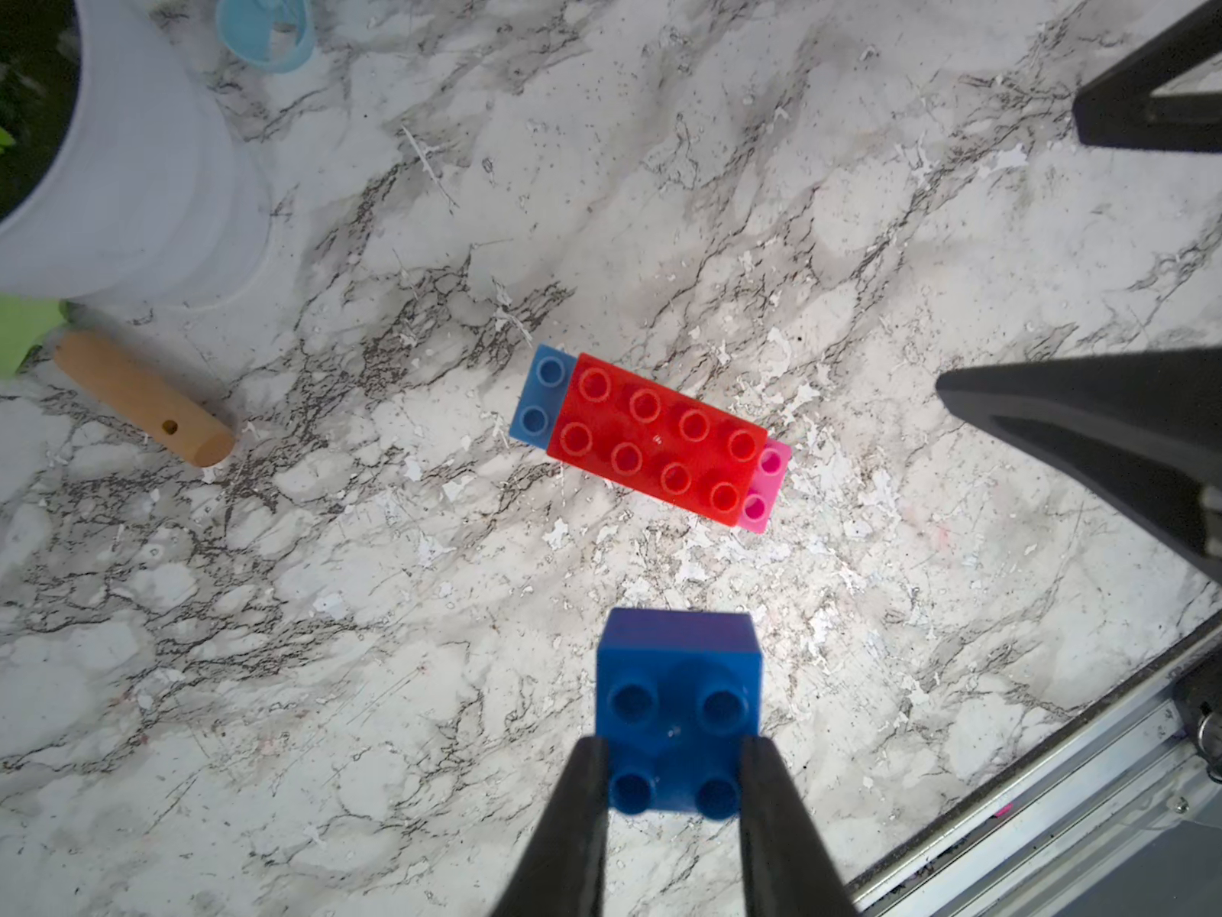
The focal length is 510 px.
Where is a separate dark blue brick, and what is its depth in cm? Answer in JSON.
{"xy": [680, 663], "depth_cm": 8.4}
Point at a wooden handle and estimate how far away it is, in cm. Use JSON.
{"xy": [99, 367], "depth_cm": 24.2}
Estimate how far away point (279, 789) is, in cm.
28.3
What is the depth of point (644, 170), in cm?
28.7
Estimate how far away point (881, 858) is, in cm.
32.8
